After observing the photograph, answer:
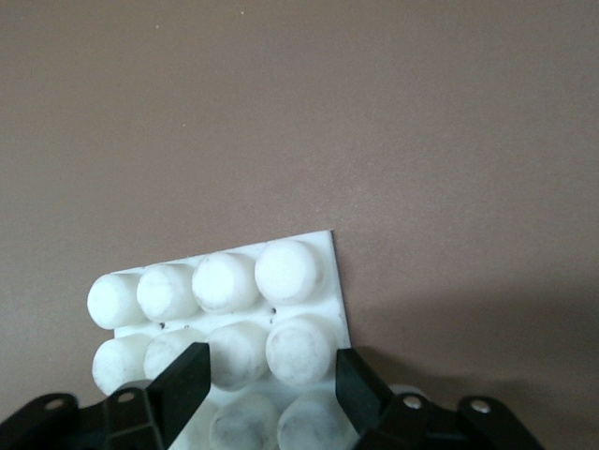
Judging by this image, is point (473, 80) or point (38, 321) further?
point (38, 321)

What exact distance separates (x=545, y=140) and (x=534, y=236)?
39 millimetres

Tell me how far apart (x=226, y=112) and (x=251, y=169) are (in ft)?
0.126

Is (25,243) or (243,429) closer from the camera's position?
(243,429)

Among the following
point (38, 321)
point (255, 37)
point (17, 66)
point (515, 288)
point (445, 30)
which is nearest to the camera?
point (515, 288)

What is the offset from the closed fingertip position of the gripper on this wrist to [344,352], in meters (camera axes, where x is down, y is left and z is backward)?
(-0.010, -0.028, 0.019)

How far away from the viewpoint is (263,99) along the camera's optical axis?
0.194m

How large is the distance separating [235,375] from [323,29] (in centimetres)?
17.0

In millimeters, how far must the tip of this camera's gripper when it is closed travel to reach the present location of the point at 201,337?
39

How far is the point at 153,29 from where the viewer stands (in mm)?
230

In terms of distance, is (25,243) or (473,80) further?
(25,243)

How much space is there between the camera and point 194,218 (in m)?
0.202

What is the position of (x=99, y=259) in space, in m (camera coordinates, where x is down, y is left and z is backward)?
(0.021, 0.127, -0.226)

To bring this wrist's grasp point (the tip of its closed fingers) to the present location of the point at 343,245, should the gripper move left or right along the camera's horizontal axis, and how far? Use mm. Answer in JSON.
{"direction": "right", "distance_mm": 30}

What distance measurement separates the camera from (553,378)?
133 millimetres

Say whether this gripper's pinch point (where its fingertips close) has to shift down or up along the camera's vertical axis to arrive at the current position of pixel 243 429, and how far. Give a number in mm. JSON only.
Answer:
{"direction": "down", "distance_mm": 20}

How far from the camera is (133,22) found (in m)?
0.237

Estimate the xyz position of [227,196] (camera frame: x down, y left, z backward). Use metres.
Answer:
(-0.016, 0.040, -0.196)

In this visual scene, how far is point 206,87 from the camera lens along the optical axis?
209 millimetres

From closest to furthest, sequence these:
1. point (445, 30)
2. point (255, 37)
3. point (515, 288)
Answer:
point (515, 288) → point (445, 30) → point (255, 37)

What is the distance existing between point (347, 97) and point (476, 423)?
5.62 inches

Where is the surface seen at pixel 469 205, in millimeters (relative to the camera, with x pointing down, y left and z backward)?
(-9, -70, -150)

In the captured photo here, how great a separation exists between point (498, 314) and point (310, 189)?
98 mm

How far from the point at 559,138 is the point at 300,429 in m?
0.150

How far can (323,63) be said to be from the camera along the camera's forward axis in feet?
0.601

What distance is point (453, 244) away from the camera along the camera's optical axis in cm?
15.1

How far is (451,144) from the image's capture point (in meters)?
0.156
